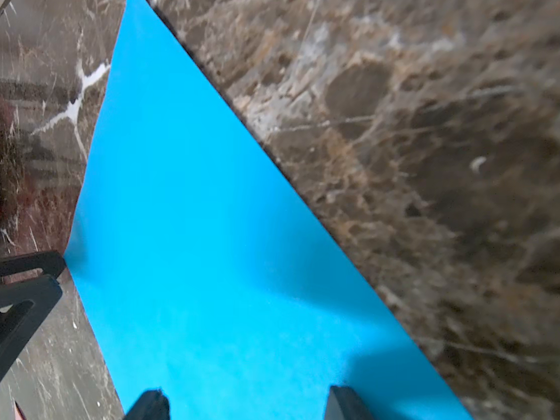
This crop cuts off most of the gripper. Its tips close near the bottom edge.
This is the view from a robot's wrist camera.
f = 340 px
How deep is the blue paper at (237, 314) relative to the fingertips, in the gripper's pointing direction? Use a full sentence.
The fingertips would draw level with the blue paper at (237, 314) after a forward move of 3.4 cm.

